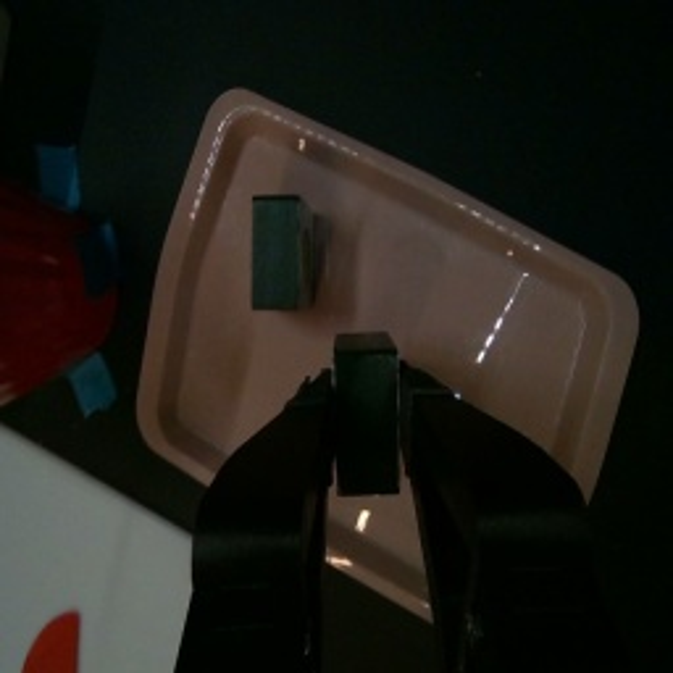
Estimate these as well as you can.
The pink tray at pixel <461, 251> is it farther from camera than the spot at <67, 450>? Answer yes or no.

no

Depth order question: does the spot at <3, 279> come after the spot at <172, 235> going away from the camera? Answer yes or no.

no

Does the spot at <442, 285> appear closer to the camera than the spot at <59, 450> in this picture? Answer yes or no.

yes

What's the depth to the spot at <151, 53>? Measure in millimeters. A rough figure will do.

211 mm

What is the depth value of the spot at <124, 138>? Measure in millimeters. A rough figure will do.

217 mm

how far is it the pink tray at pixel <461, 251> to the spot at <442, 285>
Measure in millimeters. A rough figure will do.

15 mm

